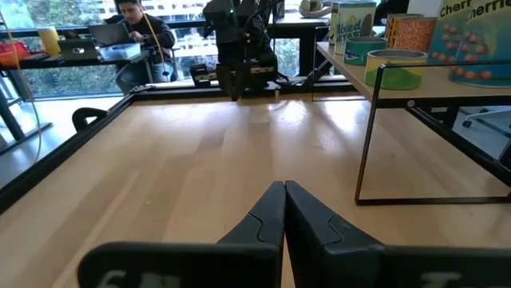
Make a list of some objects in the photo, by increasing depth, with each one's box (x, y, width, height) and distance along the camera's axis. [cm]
1. yellow green can: [365, 50, 62, 40]; 28.6 cm
2. wooden shelf: [317, 42, 194, 59]; 31.0 cm
3. black metal wire frame: [355, 61, 156, 145]; 39.6 cm
4. green can: [343, 37, 44, 29]; 40.7 cm
5. black chair: [72, 107, 36, 25]; 61.4 cm
6. laptop: [58, 39, 42, 22]; 194.8 cm
7. clear plastic bin: [100, 43, 41, 17]; 195.7 cm
8. yellow cup: [38, 26, 23, 29]; 198.5 cm
9. laptop: [88, 24, 46, 22]; 218.6 cm

